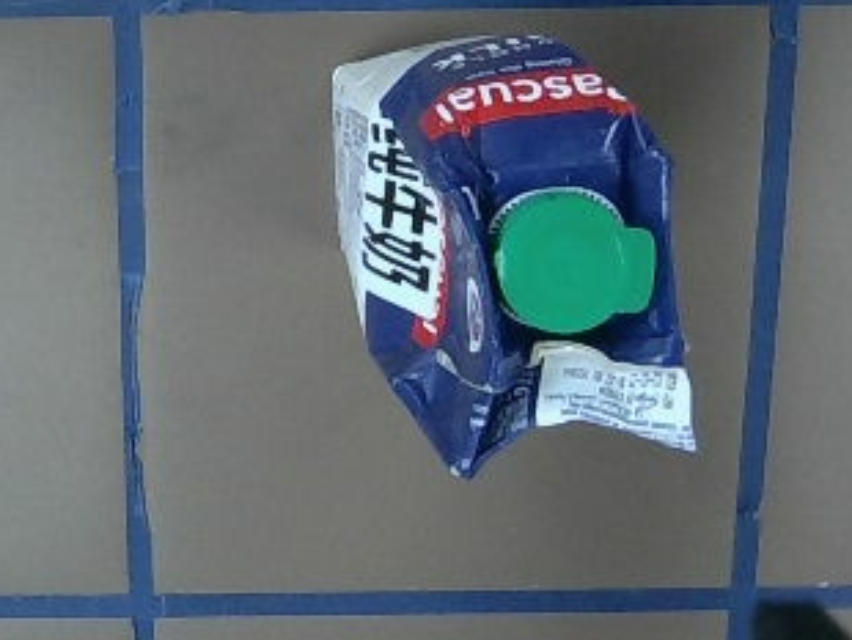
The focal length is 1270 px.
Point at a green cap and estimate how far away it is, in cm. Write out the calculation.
Location: (573, 270)
Edge pixels: (496, 262), (655, 262)
Size in the image = 655 - 496 = 159 px
Actual size ≈ 3.5 cm
Distance from the camera = focal length * actual size / size in the image = 1270 * 3.5 / 159 = 28.0 cm
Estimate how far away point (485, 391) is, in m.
0.279
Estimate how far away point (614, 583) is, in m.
0.505
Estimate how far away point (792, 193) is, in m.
0.472
